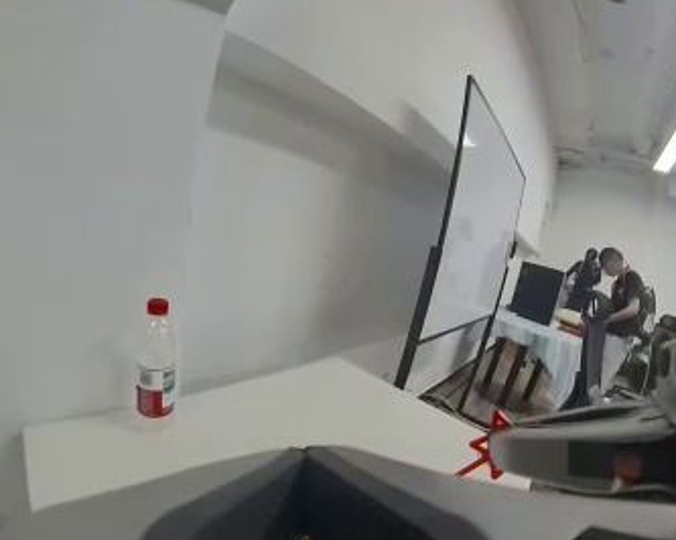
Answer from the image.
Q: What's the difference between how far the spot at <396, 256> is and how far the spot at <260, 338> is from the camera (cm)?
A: 44
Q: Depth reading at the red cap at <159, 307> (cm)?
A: 38
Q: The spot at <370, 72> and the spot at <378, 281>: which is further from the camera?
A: spot at <378, 281>
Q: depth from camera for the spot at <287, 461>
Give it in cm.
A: 9
